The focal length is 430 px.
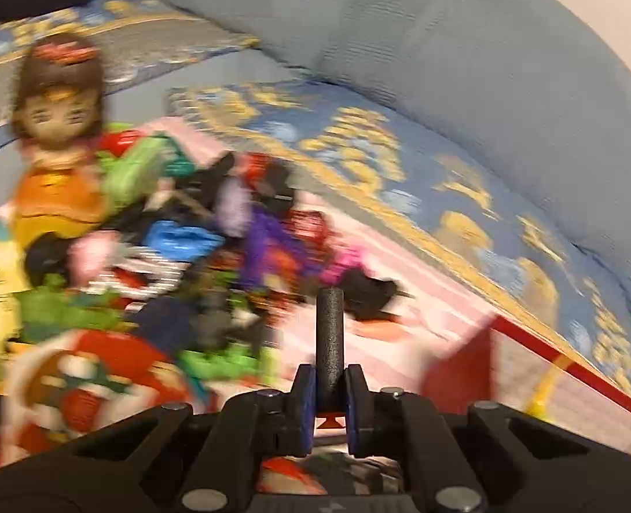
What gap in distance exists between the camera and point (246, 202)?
359 millimetres

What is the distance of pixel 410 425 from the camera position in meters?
0.083

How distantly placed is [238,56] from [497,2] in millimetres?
630

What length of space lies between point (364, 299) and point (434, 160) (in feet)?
1.508

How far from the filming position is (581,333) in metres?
0.607

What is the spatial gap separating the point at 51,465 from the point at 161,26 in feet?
2.819

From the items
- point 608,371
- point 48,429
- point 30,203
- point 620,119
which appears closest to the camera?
point 48,429

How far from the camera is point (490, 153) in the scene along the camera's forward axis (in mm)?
935

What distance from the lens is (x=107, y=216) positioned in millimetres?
324

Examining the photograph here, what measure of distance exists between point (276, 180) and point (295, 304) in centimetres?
11.5

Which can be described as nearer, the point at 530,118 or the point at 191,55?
the point at 191,55

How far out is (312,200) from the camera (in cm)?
52.9

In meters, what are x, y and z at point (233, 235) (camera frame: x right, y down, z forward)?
(-0.072, -0.018, 0.376)

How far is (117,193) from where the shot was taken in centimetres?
33.5

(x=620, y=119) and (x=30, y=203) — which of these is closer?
(x=30, y=203)

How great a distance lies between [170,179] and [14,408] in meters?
0.309

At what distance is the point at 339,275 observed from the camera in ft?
1.332

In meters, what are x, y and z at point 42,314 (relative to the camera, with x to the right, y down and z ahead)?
(-0.166, 0.034, 0.222)

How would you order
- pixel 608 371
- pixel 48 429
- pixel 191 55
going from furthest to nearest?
pixel 191 55 → pixel 608 371 → pixel 48 429

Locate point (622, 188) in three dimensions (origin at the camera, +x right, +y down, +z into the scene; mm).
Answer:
(787, -183, 894)

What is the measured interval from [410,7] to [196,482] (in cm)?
107.0

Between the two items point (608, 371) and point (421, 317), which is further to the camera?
point (608, 371)

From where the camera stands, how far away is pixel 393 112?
914 mm
